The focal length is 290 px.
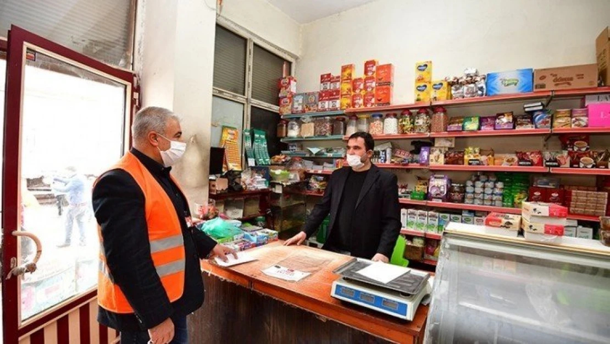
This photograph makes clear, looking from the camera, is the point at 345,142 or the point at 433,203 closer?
the point at 433,203

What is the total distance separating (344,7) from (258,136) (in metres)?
2.47

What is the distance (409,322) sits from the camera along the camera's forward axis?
129 cm

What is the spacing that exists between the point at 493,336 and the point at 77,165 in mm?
3042

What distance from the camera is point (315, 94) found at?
182 inches

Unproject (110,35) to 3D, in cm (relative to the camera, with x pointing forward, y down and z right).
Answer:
(295, -136, -195)

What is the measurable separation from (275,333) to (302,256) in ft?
1.81

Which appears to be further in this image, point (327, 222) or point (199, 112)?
point (327, 222)

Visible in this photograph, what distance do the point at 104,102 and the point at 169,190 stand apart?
1.89 meters

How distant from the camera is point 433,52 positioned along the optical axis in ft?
13.3

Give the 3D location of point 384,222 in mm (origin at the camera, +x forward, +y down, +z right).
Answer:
(2521, 433, 684)

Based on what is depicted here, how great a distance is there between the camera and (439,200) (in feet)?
11.6

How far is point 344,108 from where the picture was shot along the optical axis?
4195 mm

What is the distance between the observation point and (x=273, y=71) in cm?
502

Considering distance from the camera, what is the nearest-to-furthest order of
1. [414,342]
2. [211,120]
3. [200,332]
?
[414,342] < [200,332] < [211,120]

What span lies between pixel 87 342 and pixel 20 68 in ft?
6.75

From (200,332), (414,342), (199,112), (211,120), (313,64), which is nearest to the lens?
(414,342)

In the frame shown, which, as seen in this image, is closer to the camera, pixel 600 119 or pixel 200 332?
pixel 200 332

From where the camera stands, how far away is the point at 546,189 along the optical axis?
9.74ft

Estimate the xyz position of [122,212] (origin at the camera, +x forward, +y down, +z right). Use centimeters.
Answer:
(122, 17, -75)

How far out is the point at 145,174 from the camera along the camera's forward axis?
138 centimetres

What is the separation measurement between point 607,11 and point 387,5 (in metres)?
2.49

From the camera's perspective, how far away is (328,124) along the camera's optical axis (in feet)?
14.5
